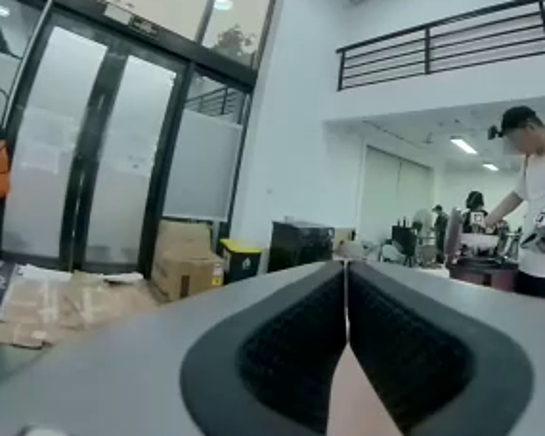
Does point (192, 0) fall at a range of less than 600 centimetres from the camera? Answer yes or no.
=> yes
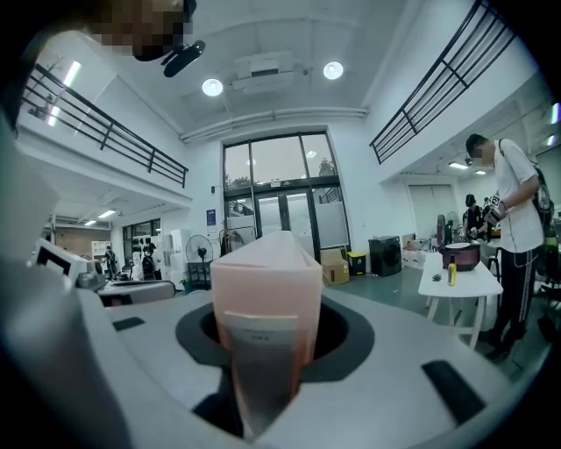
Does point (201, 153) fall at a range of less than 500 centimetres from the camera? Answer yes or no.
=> yes
